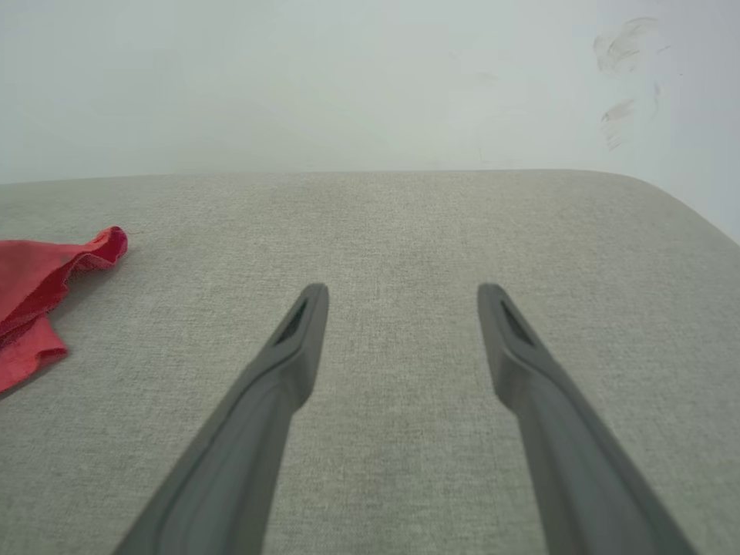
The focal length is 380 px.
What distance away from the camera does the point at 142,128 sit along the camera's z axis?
0.59 m

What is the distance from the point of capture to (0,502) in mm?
159

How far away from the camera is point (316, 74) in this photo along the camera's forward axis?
0.53m

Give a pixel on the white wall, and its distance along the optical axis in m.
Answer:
(368, 77), 0.526 m

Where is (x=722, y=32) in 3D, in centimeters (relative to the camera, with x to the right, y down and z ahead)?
(48.1, -33.6, 45.1)

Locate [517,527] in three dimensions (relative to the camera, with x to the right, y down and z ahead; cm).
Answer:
(5.9, 10.0, 14.4)

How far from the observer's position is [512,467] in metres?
0.16

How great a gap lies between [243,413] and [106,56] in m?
0.67

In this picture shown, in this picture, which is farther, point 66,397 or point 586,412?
point 66,397

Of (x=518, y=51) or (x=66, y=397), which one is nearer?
(x=66, y=397)

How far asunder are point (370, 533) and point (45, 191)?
0.48m

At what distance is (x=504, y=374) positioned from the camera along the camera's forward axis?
0.267 ft

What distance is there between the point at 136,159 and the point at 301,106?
0.954ft

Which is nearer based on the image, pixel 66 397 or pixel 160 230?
pixel 66 397

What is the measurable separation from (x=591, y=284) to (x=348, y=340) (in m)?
0.17

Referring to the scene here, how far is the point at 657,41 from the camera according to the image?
1.531 ft

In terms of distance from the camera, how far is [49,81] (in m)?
0.56

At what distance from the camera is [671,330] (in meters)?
0.21
